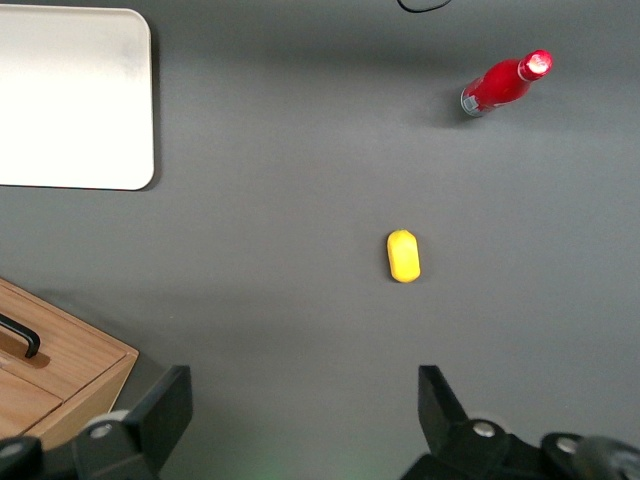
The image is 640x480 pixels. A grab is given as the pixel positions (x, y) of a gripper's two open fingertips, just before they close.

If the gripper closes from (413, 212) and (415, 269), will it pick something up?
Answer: No

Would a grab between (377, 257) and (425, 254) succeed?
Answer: Yes

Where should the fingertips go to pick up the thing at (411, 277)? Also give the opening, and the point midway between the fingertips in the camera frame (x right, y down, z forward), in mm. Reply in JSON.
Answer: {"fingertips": [[381, 258], [421, 251]], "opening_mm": 62, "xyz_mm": [120, 23, 606]}

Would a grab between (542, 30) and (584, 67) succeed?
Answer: No

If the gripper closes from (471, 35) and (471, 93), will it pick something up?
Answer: No

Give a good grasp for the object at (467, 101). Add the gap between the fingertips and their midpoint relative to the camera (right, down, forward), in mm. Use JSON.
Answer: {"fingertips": [[510, 54], [529, 95]], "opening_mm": 50, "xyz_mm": [221, -187, 432]}

